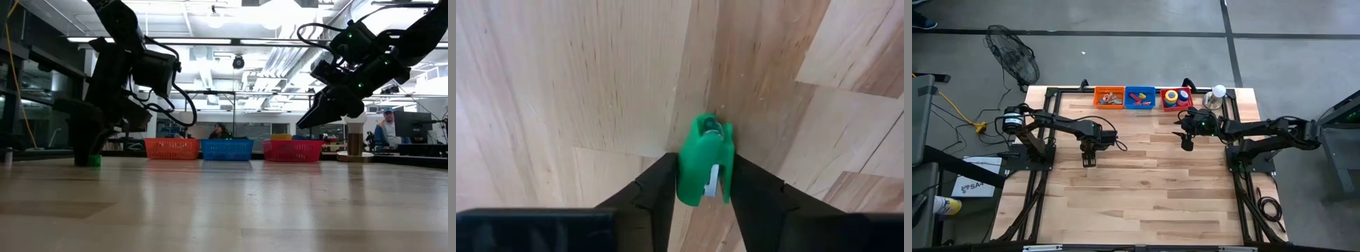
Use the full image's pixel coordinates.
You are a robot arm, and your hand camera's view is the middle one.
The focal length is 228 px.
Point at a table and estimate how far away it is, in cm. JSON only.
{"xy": [561, 90], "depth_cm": 8.7}
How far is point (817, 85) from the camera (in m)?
0.086
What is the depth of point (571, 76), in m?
0.084
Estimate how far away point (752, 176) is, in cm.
7.9
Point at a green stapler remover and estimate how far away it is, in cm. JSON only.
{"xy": [704, 165], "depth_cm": 8.5}
